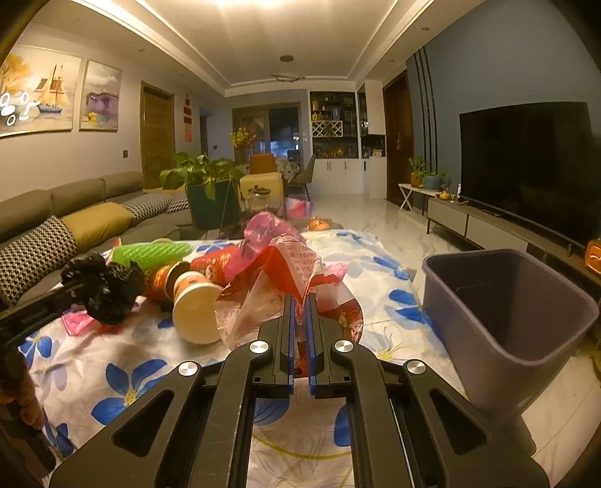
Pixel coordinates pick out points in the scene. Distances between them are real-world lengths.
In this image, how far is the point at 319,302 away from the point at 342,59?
436.7cm

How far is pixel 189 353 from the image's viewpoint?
20.8cm

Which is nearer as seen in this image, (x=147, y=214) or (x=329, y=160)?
(x=147, y=214)

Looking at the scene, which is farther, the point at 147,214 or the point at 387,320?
the point at 147,214

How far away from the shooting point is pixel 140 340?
216mm

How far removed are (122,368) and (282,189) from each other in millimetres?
2156

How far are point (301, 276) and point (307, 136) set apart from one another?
502.8cm

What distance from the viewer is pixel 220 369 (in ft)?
0.222

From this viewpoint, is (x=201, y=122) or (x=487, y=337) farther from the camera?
(x=201, y=122)

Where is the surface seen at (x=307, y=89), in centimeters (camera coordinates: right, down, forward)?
(16.5, -330.9, 412.3)

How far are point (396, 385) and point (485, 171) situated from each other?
6.893 feet

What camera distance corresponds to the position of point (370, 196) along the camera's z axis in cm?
433.1

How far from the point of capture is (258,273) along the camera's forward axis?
15.1 cm

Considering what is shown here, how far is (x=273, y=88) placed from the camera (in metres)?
4.085

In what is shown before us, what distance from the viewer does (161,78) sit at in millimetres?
2294

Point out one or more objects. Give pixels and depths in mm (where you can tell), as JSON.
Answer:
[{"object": "grey bin", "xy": [506, 319]}, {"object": "red-and-clear wrapper", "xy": [285, 285]}, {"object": "white tablecloth", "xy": [124, 349], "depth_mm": 197}]

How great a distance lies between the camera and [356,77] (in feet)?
12.160

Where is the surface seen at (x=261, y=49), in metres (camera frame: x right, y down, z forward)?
(-0.578, -2.980, 2.570)
